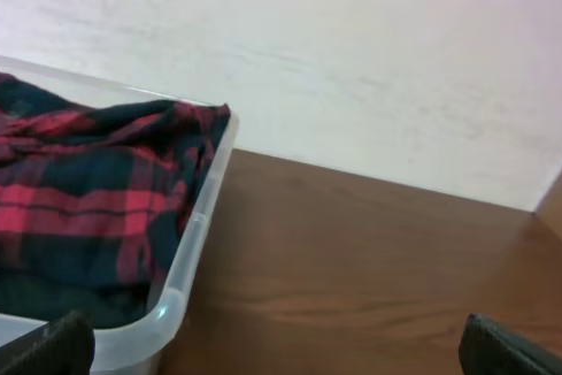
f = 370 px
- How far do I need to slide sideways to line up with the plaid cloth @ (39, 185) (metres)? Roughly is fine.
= left 0.13
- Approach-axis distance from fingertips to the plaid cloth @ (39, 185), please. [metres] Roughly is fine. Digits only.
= 0.12
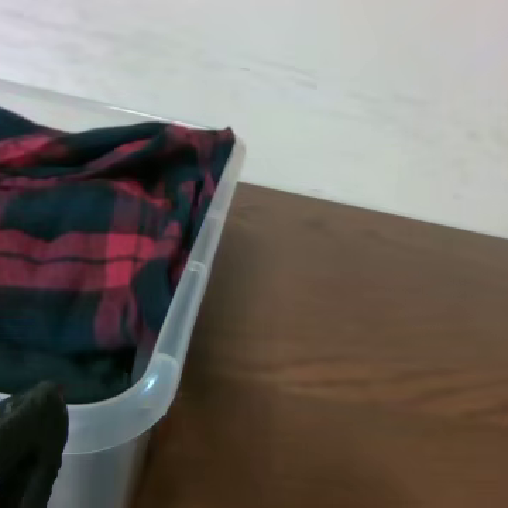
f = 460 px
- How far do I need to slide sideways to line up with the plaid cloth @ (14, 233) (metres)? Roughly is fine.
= left 0.12
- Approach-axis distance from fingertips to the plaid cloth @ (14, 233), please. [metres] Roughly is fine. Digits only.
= 0.12
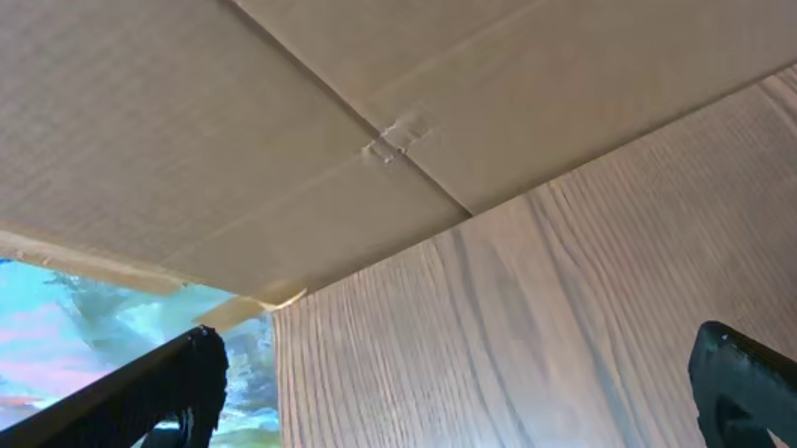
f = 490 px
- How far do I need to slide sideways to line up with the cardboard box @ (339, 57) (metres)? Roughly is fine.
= left 0.06
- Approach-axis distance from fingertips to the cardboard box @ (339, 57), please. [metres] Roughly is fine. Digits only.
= 0.19
